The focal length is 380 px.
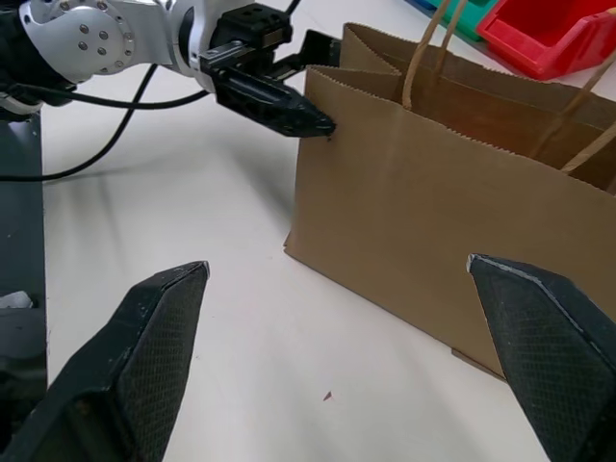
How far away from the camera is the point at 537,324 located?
7.3cm

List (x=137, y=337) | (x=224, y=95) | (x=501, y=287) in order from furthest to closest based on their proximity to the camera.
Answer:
(x=224, y=95)
(x=501, y=287)
(x=137, y=337)

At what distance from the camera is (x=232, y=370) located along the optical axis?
240 millimetres

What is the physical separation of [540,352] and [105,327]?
8.1 centimetres

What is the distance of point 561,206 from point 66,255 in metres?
0.32

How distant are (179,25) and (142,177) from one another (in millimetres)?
137

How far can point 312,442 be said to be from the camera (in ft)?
0.71

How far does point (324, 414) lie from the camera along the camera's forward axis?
22.5cm

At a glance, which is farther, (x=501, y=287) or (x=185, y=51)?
(x=185, y=51)

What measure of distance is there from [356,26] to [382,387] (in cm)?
22.3

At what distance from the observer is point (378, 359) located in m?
0.25

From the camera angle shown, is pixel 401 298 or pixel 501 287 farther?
pixel 401 298

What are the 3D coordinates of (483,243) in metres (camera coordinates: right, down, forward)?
(0.091, 0.006, 0.191)

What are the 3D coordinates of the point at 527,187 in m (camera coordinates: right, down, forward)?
(0.098, -0.019, 0.165)

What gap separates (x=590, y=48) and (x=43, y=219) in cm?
63.7

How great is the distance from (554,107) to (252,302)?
0.22 m

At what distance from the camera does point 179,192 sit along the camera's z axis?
1.061ft

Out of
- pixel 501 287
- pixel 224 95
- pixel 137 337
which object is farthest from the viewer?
pixel 224 95

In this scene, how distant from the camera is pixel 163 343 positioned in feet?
0.23

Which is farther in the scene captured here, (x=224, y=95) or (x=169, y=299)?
(x=224, y=95)

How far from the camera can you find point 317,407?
22.7cm

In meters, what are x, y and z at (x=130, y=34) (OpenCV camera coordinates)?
(-0.114, -0.129, 0.247)

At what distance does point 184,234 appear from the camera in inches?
11.82
